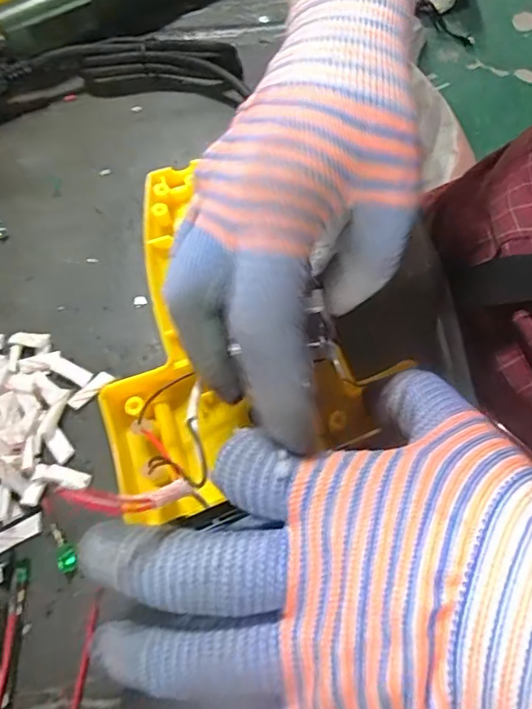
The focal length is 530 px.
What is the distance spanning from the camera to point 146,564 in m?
0.185

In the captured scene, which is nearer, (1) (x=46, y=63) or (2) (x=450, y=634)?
(2) (x=450, y=634)

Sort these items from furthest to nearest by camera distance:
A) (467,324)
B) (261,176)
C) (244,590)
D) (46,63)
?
1. (46,63)
2. (467,324)
3. (244,590)
4. (261,176)

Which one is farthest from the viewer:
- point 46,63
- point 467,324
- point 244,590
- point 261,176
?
point 46,63

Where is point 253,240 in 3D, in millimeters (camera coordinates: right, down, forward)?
(-3, -36, 158)

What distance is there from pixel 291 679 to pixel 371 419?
0.089 m

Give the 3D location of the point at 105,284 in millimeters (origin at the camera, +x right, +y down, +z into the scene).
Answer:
(-81, -41, 285)

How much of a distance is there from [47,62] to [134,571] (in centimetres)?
30.4

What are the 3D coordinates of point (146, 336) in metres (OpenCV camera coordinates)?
(-0.057, -0.013, 0.272)

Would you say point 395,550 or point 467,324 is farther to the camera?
point 467,324

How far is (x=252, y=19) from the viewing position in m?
0.349

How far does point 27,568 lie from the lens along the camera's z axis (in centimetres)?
24.4

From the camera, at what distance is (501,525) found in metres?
0.158

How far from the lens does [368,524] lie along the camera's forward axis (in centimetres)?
17.2

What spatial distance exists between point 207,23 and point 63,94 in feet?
0.372

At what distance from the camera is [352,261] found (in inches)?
7.33

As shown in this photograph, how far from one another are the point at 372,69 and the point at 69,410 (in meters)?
0.199

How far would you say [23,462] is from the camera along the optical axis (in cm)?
25.0

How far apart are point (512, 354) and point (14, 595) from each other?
0.852 feet

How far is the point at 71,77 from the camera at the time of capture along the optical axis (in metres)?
0.337

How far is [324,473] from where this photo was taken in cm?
18.2

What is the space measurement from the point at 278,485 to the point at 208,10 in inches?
13.69

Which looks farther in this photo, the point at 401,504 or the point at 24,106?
the point at 24,106
